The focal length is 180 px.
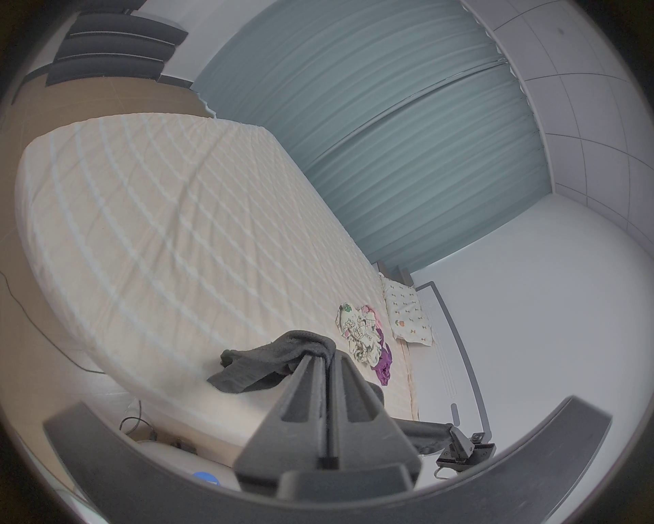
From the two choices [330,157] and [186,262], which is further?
[330,157]

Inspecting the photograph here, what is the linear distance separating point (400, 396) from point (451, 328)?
718 millimetres

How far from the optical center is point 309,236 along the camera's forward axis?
86.7 centimetres

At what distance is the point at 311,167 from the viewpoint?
155.4 cm

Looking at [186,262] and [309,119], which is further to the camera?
[309,119]

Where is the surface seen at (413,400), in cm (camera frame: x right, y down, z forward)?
(59.7, 94.8, 93.8)

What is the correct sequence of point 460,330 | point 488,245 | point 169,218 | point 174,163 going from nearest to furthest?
point 169,218 < point 174,163 < point 460,330 < point 488,245

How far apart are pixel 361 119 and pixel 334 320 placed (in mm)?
1599

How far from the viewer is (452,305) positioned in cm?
134.4

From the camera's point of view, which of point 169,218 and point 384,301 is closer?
point 169,218

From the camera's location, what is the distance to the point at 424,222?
1.68 m

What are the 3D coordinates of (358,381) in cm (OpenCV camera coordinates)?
(1.4, 5.1, 6.6)

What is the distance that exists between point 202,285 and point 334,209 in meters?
1.58

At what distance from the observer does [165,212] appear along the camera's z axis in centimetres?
30.5

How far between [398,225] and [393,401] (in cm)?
154.4

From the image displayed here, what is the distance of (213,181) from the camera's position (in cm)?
47.8

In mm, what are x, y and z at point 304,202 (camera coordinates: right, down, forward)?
(-129, -349, 1012)

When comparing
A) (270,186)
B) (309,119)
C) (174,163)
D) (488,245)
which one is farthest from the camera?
(488,245)

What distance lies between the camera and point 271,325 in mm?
439

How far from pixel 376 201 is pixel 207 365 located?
5.711ft

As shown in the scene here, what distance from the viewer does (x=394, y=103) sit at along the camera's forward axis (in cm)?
114.0

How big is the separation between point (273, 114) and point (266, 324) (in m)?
1.81

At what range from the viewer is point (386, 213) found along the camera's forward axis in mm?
1694
